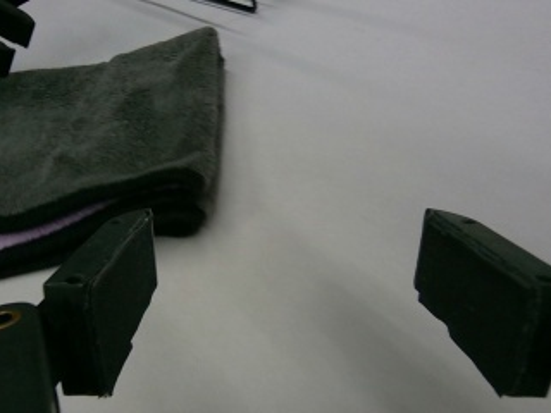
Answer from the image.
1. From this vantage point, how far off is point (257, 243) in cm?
17.1 cm
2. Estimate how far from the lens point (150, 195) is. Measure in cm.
17.2 cm
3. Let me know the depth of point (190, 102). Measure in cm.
20.5 cm
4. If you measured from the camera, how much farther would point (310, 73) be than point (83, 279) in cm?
17.5 cm
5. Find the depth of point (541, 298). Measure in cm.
6.6 cm
